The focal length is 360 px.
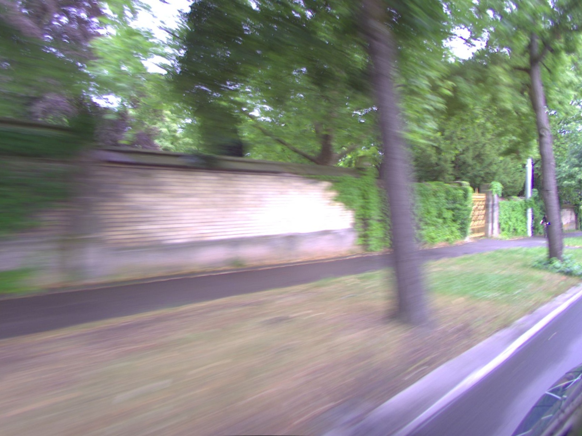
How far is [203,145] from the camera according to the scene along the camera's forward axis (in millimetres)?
6711

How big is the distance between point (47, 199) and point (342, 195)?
7.99 meters

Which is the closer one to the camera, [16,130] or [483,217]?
[16,130]

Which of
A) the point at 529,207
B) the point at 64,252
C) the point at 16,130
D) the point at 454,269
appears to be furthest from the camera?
the point at 529,207

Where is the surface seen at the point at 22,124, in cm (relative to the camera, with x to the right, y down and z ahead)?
(-443, -149, 565)

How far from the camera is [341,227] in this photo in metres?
11.6

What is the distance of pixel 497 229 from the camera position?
21.5 meters

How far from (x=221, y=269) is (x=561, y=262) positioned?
8.12m

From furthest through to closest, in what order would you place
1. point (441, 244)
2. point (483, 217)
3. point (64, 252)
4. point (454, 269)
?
point (483, 217) → point (441, 244) → point (454, 269) → point (64, 252)

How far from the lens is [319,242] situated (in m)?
10.8

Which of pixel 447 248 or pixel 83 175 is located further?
pixel 447 248

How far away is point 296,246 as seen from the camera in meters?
10.1

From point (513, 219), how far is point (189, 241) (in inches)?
903

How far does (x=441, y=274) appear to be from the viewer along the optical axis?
796cm

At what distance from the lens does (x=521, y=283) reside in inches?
273

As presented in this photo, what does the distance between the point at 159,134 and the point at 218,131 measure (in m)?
8.58

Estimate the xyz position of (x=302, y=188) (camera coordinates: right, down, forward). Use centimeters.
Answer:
(32, -83, 1032)

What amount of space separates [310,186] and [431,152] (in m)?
14.2

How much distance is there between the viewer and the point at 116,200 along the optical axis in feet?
21.9

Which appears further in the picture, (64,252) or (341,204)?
(341,204)

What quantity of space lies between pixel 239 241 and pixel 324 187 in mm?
3491

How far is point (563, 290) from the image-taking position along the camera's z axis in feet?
23.9

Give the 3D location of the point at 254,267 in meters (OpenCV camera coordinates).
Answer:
(-0.88, 1.14, 8.57)
